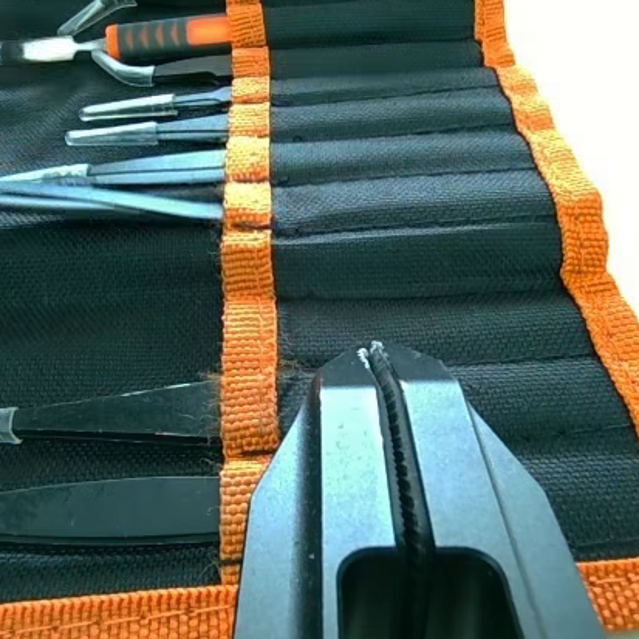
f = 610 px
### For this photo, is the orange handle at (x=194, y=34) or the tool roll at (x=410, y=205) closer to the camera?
the tool roll

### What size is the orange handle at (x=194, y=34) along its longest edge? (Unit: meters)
around 0.036 m

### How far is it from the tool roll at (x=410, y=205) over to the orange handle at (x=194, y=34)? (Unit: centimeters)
around 9.3 cm

